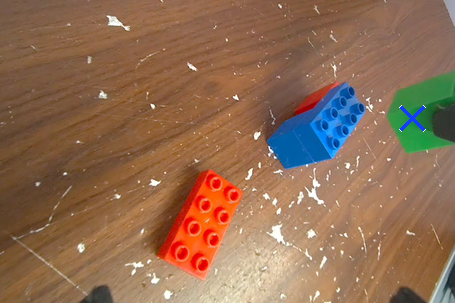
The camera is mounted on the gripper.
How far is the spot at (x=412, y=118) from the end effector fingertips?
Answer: ~6 in
